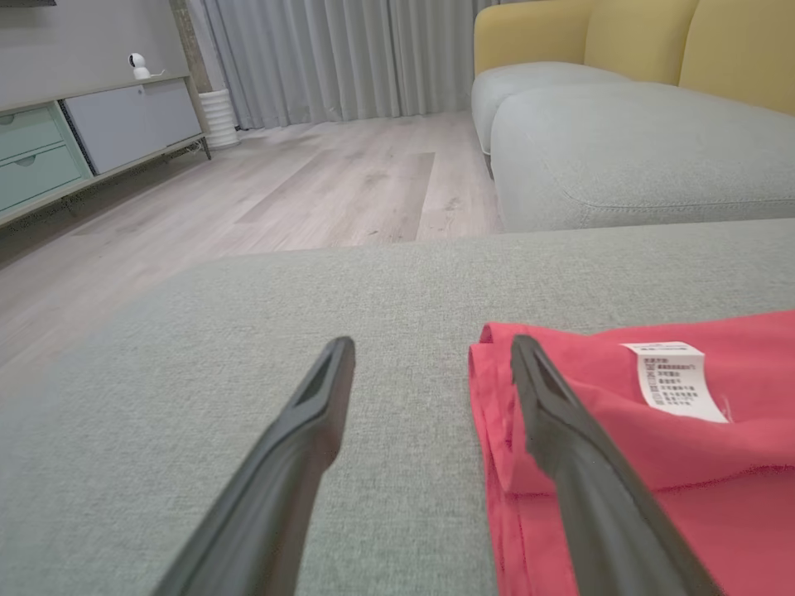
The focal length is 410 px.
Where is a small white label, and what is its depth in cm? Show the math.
Pixel: (675, 390)
Opposite edges: (643, 394), (703, 372)
Size in the image = sqrt((703 - 643)^2 + (394 - 372)^2) = 64 px
Physical size ≈ 2.5 cm
Distance from the camera = focal length * physical size / size in the image = 410 * 2.5 / 64 = 16.0 cm
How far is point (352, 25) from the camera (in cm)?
296.7
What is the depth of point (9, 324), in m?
1.05
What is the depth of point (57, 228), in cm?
169.1
